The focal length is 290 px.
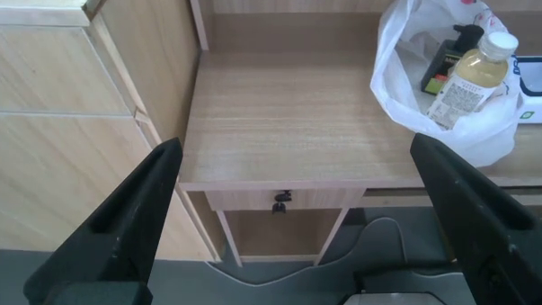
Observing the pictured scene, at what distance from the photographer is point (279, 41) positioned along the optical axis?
0.674 meters

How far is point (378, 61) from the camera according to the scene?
20.82 inches

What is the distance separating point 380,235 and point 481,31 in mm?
847

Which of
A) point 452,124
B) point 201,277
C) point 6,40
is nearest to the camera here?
point 6,40

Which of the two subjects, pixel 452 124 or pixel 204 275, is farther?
pixel 204 275

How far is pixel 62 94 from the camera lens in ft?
1.214

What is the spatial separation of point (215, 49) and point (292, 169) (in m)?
0.344

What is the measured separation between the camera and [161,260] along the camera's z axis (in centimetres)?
107.5

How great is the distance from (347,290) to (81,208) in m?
0.870

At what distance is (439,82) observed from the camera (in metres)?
0.561

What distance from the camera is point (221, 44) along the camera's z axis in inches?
26.20

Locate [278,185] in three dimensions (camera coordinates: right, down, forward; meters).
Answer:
(0.012, 0.054, 0.479)

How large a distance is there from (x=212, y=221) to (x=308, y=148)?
463 mm

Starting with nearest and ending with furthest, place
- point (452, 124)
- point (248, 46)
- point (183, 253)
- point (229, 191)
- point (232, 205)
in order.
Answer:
point (452, 124)
point (229, 191)
point (232, 205)
point (248, 46)
point (183, 253)

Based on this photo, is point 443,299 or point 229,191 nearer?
point 229,191

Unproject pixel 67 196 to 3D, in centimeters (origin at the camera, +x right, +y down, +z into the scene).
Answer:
(-43.9, 9.5, 63.1)

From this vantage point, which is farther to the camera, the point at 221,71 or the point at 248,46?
the point at 248,46

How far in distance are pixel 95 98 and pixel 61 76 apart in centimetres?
4.2

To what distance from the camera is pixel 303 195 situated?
533 millimetres

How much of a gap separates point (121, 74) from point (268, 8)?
47.9cm

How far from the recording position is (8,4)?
277 mm

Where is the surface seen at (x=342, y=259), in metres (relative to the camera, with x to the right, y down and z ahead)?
(0.266, 0.397, 1.094)

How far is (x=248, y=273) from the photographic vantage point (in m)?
1.058
